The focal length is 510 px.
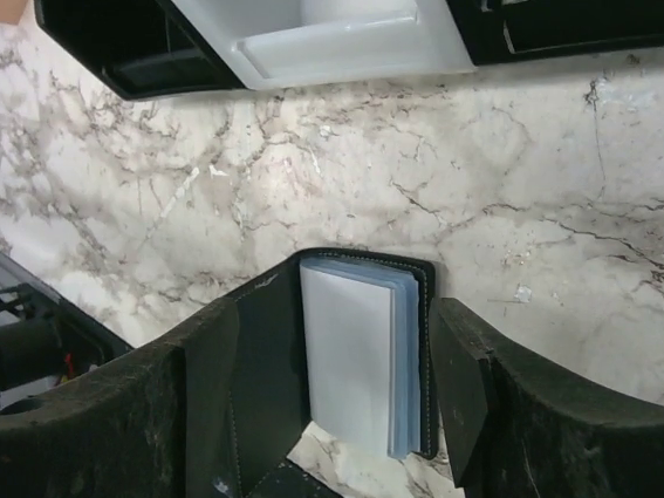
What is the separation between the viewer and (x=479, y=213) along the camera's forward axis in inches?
8.67

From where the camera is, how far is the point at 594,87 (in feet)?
0.60

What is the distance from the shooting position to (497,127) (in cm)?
20.8

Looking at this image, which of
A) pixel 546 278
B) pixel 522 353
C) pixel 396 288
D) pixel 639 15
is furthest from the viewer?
pixel 396 288

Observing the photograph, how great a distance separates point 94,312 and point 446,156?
1.304 ft

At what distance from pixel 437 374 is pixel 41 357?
0.49 meters

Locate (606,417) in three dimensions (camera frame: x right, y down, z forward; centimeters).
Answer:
(3.3, 2.1, 6.0)

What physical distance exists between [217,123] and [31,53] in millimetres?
279

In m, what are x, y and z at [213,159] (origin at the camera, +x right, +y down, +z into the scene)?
(-0.076, -0.058, 0.333)

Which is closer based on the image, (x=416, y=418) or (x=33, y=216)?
(x=416, y=418)

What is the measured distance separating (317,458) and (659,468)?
0.30 m

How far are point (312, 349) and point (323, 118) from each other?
0.401 feet

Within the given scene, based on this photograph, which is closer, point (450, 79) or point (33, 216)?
point (450, 79)

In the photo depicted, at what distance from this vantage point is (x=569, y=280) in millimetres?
200

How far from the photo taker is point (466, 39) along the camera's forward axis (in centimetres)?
16.9

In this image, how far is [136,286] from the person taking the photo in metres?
0.43

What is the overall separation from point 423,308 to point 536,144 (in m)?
0.09

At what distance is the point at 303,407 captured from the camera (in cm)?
27.8

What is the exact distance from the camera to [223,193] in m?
0.33

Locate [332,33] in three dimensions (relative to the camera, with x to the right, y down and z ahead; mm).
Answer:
(0, -84, 197)

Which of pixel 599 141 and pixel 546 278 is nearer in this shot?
pixel 599 141

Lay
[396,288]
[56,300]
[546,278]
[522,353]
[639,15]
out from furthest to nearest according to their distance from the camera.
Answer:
[56,300]
[396,288]
[546,278]
[639,15]
[522,353]

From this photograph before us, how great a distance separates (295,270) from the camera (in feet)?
0.86
